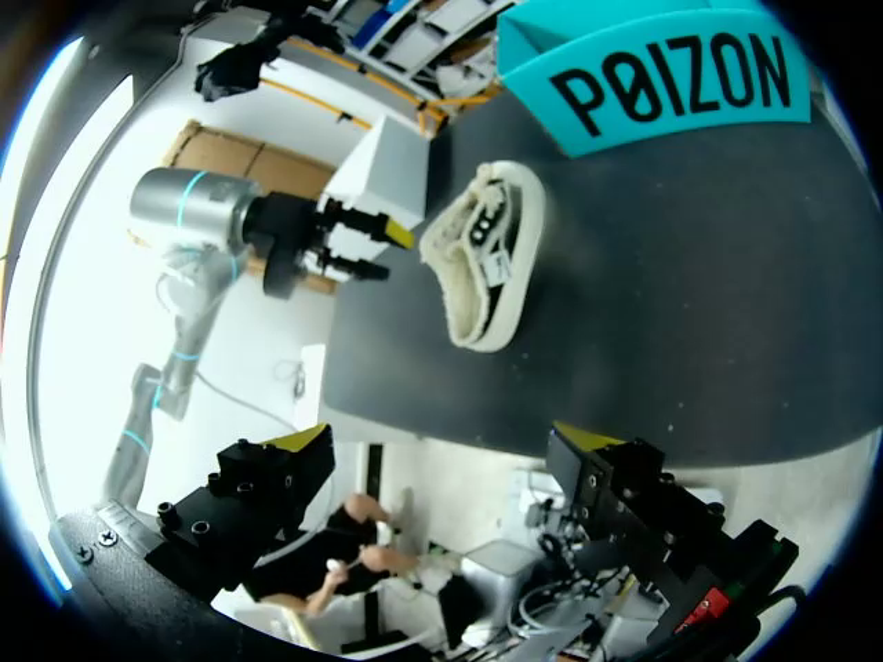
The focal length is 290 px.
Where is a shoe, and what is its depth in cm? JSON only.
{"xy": [479, 247], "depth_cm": 30.0}
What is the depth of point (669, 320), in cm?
20.7
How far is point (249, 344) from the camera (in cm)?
131.6
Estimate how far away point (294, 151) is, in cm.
142.8
